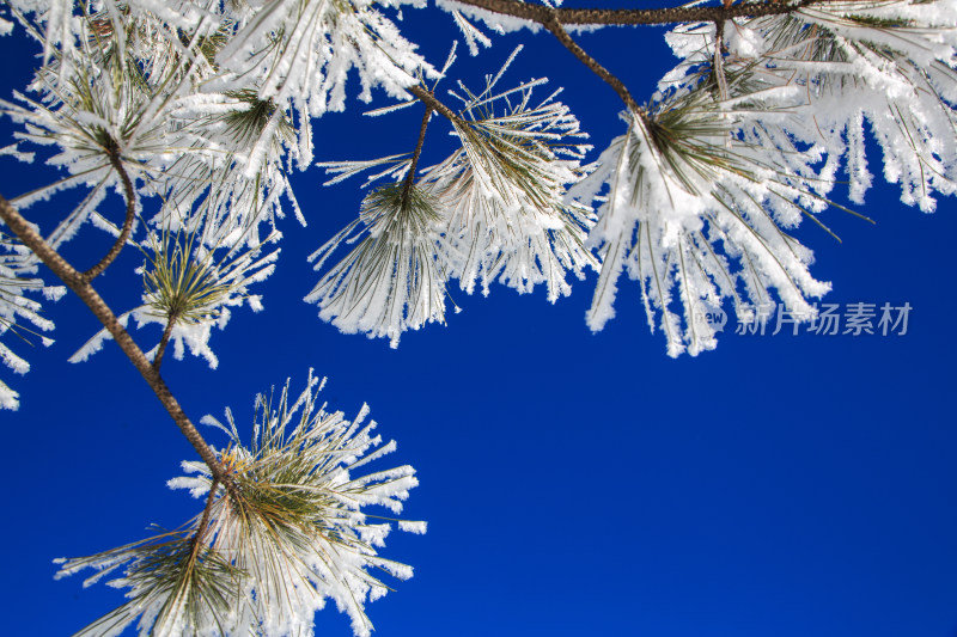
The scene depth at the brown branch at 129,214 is 36.8 cm.
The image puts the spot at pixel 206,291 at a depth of 47.3 cm.
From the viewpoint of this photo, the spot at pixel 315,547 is 50.0 cm away.
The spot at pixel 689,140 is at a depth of 33.6 cm.
